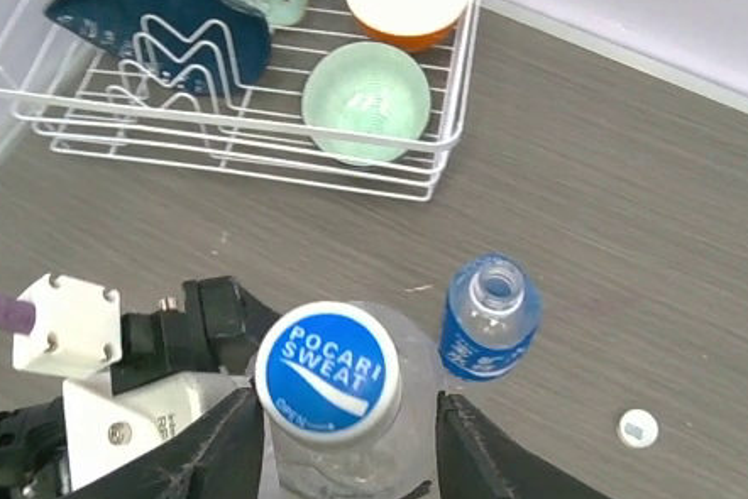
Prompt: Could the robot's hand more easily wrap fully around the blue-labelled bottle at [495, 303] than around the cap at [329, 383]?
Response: no

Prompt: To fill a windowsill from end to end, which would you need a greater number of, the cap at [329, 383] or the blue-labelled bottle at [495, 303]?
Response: the cap

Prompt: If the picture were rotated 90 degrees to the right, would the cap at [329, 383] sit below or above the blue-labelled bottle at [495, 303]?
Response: above

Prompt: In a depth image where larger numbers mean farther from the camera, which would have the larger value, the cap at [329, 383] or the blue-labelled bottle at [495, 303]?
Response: the blue-labelled bottle

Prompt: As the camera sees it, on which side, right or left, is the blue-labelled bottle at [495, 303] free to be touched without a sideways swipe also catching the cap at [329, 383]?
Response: right

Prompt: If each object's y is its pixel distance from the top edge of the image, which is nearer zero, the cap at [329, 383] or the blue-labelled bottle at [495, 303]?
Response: the blue-labelled bottle

